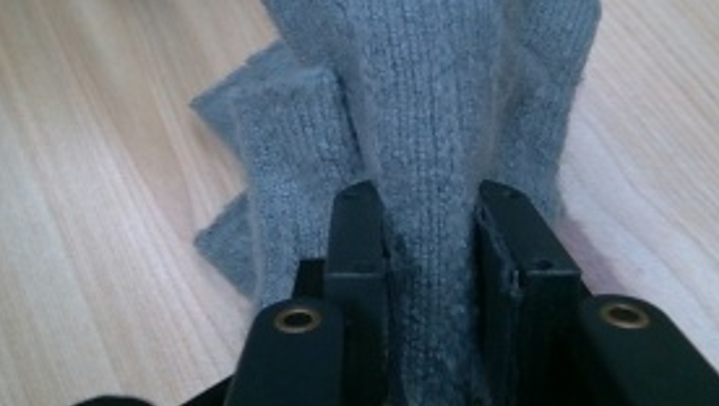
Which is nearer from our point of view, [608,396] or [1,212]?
[608,396]

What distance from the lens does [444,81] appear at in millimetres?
93

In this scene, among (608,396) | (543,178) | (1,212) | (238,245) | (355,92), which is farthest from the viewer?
(1,212)

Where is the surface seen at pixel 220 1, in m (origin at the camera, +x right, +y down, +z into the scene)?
(-0.053, -0.077, 0.214)

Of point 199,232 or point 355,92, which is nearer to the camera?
point 355,92

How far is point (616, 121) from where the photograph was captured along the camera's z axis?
0.624 ft

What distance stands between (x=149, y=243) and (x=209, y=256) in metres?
0.026

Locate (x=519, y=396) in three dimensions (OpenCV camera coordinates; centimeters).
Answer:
(2.1, 2.6, 7.5)

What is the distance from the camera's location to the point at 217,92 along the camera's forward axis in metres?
0.191

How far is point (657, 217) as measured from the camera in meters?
0.180

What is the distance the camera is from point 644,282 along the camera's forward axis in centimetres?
17.5

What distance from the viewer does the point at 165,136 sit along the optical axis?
20.1 cm

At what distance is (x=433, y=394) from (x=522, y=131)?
0.061 m

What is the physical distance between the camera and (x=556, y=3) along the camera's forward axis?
126mm

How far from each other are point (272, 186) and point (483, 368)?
5.2cm

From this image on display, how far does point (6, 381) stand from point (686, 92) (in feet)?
0.798

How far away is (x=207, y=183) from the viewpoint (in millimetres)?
195

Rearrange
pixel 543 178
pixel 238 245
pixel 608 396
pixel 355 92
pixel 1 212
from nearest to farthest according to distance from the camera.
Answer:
pixel 608 396 → pixel 355 92 → pixel 543 178 → pixel 238 245 → pixel 1 212

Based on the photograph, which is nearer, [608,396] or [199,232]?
[608,396]

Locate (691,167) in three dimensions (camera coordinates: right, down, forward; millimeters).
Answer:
(110, -12, 184)

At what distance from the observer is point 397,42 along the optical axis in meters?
0.094

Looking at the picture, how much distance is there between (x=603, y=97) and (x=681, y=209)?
4.5 cm

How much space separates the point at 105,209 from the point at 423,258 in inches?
5.57
